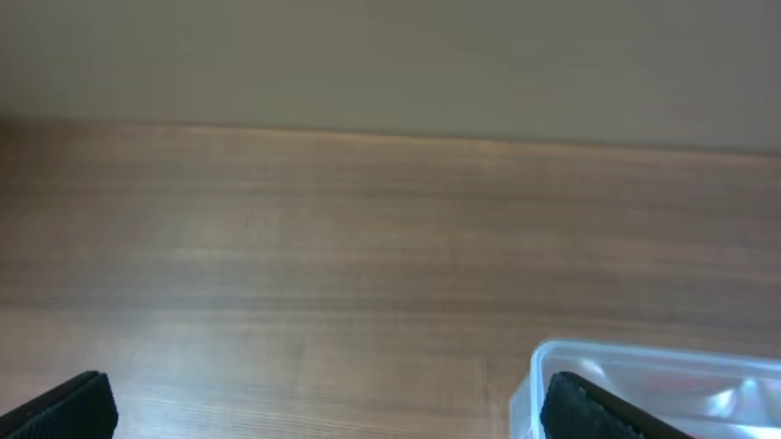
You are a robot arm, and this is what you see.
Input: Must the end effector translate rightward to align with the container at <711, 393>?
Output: yes
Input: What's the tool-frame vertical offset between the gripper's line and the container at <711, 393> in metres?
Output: down 0.213 m
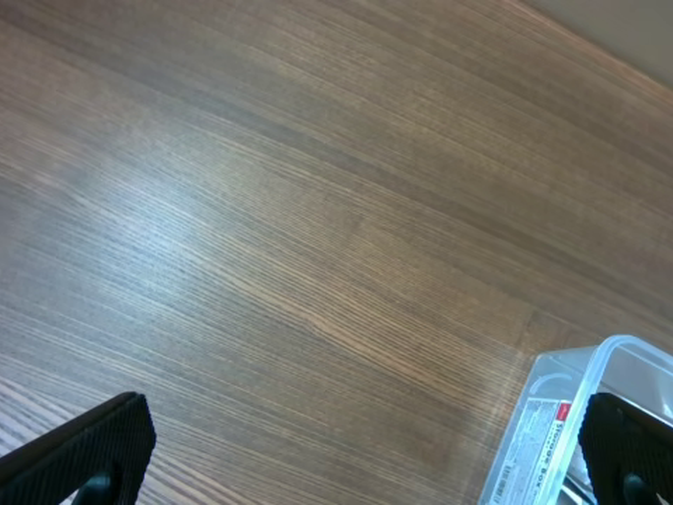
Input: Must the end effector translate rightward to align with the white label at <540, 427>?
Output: yes
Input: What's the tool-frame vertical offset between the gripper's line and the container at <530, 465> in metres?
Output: down 0.179 m
